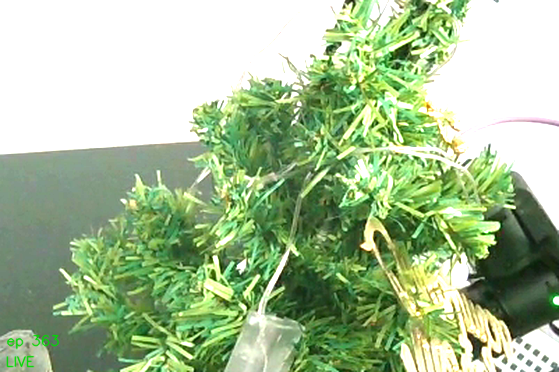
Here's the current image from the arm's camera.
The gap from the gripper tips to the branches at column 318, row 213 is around 16.3 centimeters.
